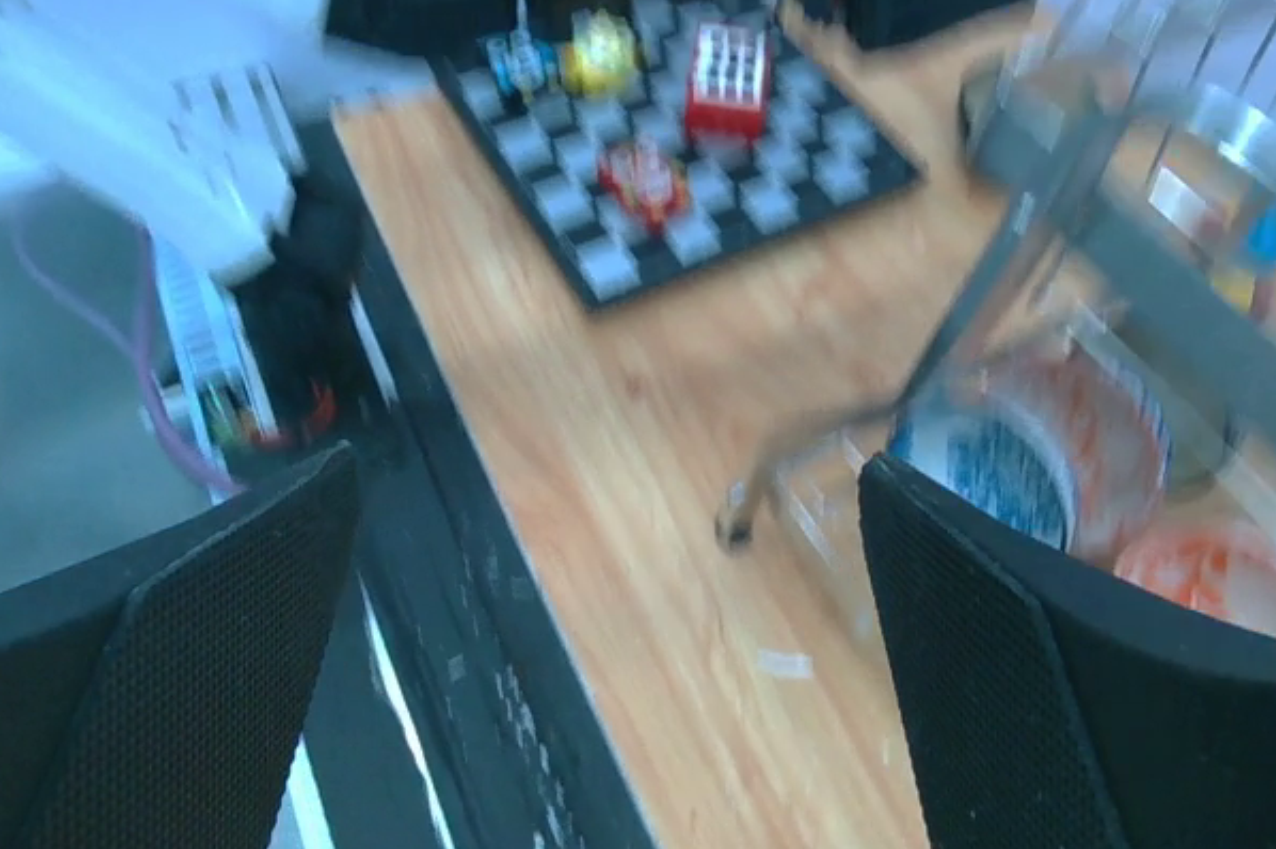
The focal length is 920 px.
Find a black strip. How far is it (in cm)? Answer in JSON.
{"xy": [453, 589], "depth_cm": 55.1}
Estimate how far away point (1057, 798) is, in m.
0.078
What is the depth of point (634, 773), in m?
0.499
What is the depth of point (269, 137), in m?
0.748
